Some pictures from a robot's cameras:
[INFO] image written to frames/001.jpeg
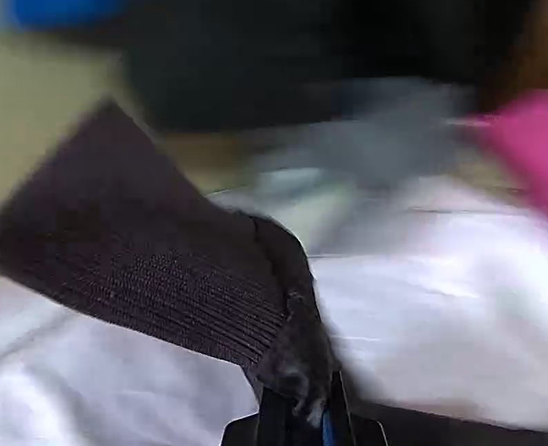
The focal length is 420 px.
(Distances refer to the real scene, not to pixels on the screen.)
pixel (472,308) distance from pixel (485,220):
9.3 cm.
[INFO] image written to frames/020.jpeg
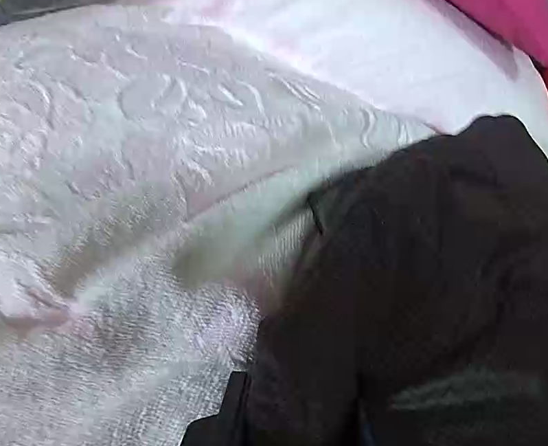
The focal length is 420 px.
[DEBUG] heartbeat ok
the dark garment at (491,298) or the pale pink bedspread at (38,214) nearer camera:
The dark garment.
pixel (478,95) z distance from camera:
34.9 cm.
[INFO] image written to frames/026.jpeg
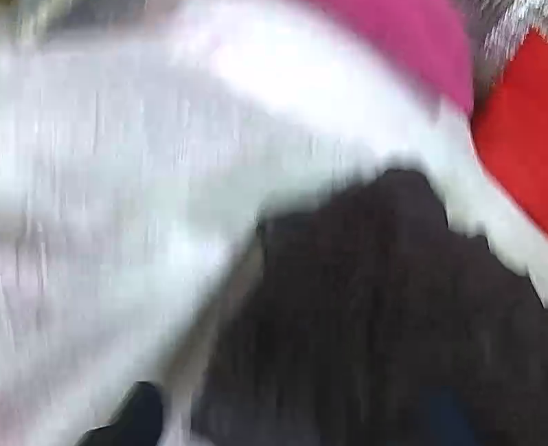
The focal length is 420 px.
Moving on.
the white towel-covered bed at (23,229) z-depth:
22.1 cm.
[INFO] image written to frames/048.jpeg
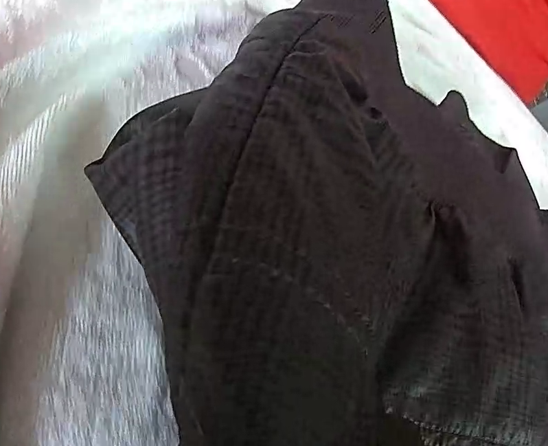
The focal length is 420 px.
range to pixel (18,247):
11.2 cm.
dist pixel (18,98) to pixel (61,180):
4.0 cm.
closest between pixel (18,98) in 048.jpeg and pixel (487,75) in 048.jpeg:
Pixel (18,98) in 048.jpeg.
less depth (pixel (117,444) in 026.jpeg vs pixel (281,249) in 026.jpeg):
Pixel (117,444) in 026.jpeg.
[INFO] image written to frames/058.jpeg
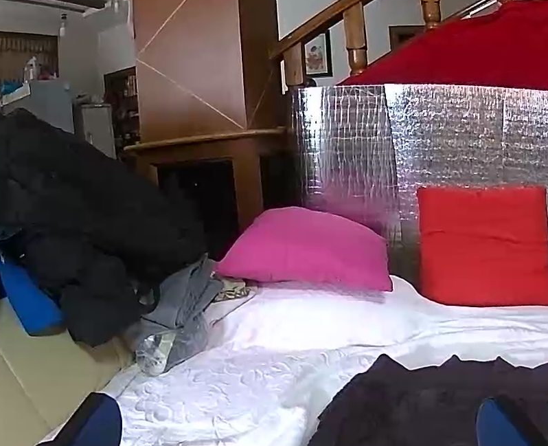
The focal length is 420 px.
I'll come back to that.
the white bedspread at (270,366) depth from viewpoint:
79.1 cm.
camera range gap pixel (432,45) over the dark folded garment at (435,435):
68.4 cm.
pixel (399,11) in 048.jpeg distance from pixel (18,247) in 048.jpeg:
39.4 cm.
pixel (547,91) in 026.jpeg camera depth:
69.5 cm.
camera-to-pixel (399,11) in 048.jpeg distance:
37.1 cm.
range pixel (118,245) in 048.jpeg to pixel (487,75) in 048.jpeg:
49.9 cm.
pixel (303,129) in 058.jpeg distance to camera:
132.4 cm.
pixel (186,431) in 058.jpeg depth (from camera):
60.7 cm.
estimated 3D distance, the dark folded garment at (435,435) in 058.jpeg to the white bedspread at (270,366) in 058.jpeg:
39.9 cm.
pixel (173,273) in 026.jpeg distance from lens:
23.9 cm.
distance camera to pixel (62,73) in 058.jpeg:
443.1 cm.
